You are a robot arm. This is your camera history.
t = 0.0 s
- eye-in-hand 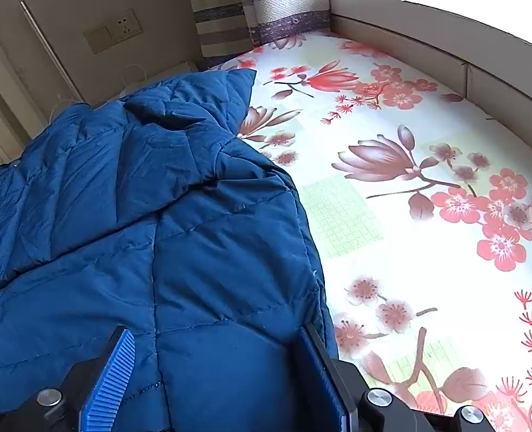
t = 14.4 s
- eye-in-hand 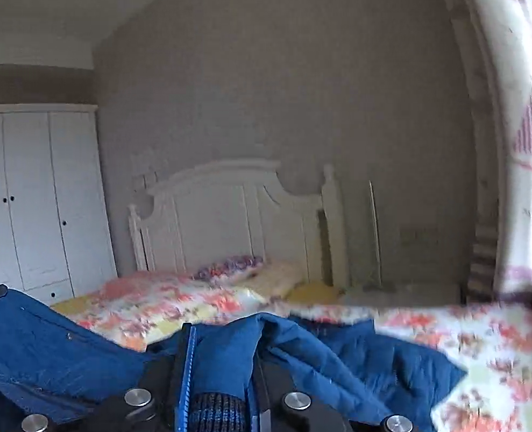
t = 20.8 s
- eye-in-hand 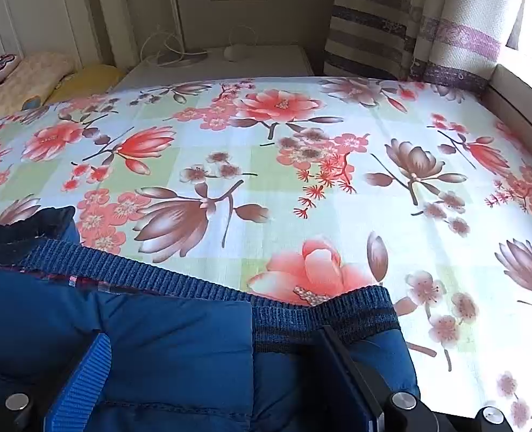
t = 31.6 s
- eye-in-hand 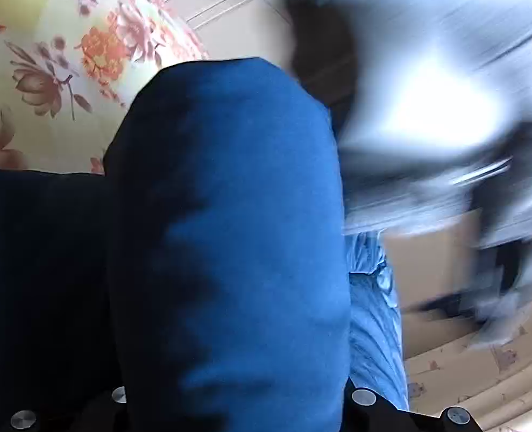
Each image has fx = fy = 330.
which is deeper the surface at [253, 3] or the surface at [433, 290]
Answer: surface at [253, 3]
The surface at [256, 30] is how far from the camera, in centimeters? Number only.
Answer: 138.4
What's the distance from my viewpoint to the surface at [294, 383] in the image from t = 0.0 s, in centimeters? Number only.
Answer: 10.5
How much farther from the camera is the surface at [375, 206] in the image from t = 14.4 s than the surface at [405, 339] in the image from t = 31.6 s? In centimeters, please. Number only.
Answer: 23.0
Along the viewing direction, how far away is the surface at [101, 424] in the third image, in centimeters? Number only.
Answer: 8.2
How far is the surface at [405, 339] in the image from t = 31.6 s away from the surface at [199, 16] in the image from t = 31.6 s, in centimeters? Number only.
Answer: 176.3
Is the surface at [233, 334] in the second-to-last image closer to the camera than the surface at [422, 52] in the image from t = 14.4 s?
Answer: Yep
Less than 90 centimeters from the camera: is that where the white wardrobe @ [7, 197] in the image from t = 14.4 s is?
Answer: Nope
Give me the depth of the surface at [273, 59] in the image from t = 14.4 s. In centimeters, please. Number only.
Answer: 162.5
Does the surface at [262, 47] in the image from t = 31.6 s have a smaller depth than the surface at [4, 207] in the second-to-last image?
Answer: Nope
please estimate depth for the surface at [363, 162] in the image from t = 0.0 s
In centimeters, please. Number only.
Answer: 20.1
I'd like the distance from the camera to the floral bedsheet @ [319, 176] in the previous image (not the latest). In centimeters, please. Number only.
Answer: 23.5
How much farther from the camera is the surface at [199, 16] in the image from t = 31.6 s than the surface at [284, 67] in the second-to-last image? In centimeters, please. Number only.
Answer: 64.4
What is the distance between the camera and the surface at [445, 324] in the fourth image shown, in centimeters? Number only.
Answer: 118.2
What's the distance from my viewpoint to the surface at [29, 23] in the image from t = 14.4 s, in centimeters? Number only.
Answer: 200.2
